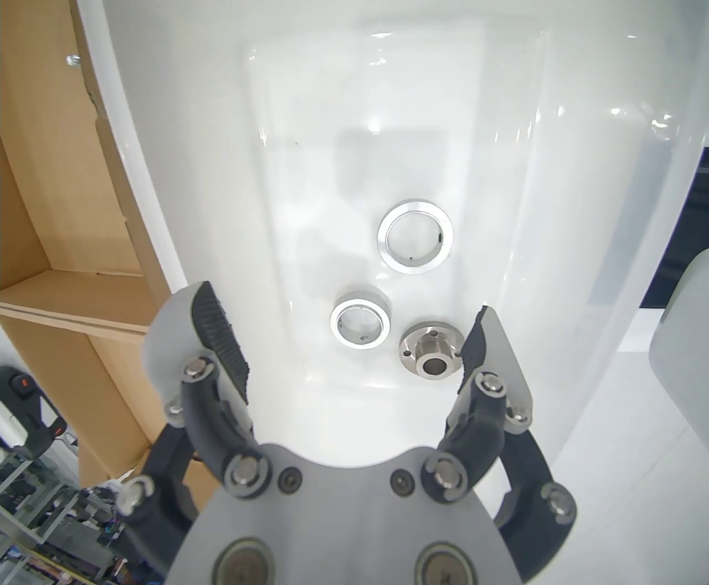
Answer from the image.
Between the spot at (491, 433) and the spot at (582, 29), the one that comes first in depth is the spot at (491, 433).
In terms of distance to the camera, between the spot at (342, 435) and the flanged hub at (431, 353) the larger belongs to the spot at (342, 435).
The distance from the camera to the spot at (193, 91) comes out to 16.5 cm.
The spot at (325, 311) lies at roughly 23.0 cm from the camera.
Along the camera's viewing axis, the spot at (180, 240) is 21.5 cm out.
The spot at (256, 267) is at a depth of 22.1 cm.
The distance separating the spot at (193, 91) and the flanged hub at (431, 353) is roughly 24.8 cm.
